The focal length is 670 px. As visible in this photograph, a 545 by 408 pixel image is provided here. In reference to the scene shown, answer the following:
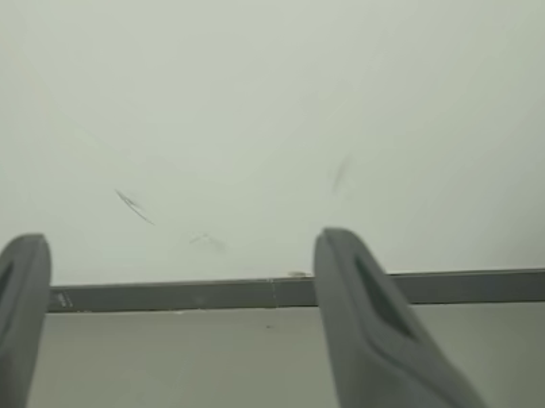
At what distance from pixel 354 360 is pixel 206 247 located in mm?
756

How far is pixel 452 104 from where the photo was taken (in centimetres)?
69.7

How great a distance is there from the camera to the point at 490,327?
2.609 feet

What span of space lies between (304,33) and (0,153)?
40.7 centimetres

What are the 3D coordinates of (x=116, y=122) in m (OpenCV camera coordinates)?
(-0.180, -0.096, 0.758)

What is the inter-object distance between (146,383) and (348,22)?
0.47 metres

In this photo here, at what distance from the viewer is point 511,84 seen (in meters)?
0.68

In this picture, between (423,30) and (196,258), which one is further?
(196,258)

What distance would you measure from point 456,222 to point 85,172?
1.409ft

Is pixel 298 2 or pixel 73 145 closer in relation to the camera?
pixel 298 2

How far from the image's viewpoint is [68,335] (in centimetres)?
88.9

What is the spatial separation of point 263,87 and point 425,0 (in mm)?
172

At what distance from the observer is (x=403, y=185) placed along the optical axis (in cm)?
75.5

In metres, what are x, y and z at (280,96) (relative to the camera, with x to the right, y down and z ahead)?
(0.006, -0.112, 0.715)

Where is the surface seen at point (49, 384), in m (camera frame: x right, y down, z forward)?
(-0.285, 0.233, 0.815)

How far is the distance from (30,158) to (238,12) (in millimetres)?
324

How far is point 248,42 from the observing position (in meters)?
0.69

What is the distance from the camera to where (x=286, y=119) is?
0.73 metres

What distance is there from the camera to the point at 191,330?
86.7cm

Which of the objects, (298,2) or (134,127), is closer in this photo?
(298,2)

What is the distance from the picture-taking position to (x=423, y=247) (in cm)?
79.5
